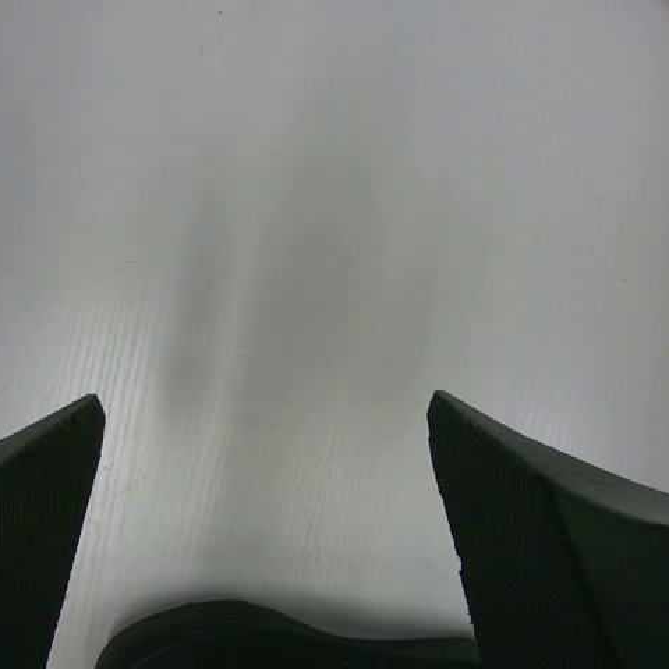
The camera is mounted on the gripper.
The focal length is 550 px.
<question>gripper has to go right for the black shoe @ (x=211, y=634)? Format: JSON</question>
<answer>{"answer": false}</answer>
